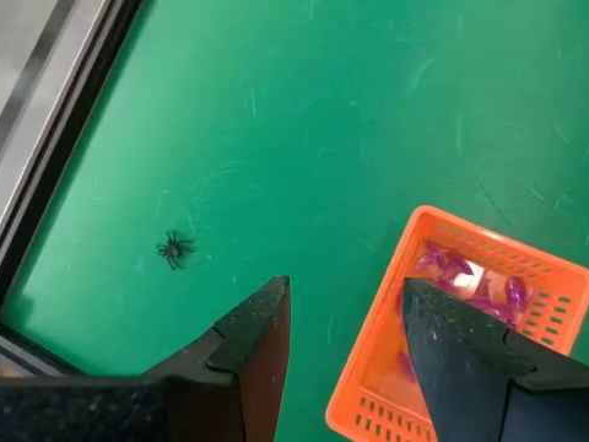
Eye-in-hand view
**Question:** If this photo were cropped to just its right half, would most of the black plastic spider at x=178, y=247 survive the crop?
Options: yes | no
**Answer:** no

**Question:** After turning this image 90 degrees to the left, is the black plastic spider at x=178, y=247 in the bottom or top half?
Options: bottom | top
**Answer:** bottom

